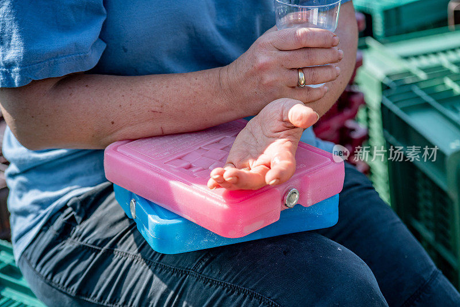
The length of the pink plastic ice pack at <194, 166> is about 249 mm.
